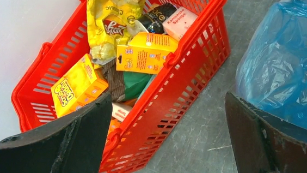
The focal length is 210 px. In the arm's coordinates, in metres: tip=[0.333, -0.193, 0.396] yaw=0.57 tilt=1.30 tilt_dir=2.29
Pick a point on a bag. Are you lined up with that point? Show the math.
Bag: at (299, 59)
Going straight down, the gripper lands at: (252, 140)
Error right in the image: about 0.097 m
Error up in the image: about 0.060 m
Image right, in the arm's axes = (cos(yaw), sin(yaw)) = (cos(0.57), sin(0.57)) = (0.842, 0.540)
Image up, in the arm's axes = (-sin(yaw), cos(yaw)) = (-0.540, 0.842)
Move = error right * image right + error up * image up = 0.097 * (0.842, 0.540) + 0.060 * (-0.540, 0.842) = (0.049, 0.103) m
Goal = tip + move = (0.333, -0.193) + (0.049, 0.103) = (0.382, -0.090) m
Length of the move = sqrt(0.049^2 + 0.103^2) = 0.114 m
Lined up (within 0.02 m)? 0.114 >= 0.02, so no
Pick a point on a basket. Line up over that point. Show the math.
Basket: at (178, 76)
Going straight down, the gripper lands at: (252, 140)
Error right in the image: about -0.088 m
Error up in the image: about 0.105 m
Image right, in the arm's axes = (cos(yaw), sin(yaw)) = (cos(0.57), sin(0.57)) = (0.842, 0.540)
Image up, in the arm's axes = (-sin(yaw), cos(yaw)) = (-0.540, 0.842)
Move = error right * image right + error up * image up = -0.088 * (0.842, 0.540) + 0.105 * (-0.540, 0.842) = (-0.131, 0.041) m
Goal = tip + move = (0.333, -0.193) + (-0.131, 0.041) = (0.202, -0.152) m
Length of the move = sqrt((-0.131)^2 + 0.041^2) = 0.137 m
Lined up before moving (within 0.02 m)? 0.137 >= 0.02, so no
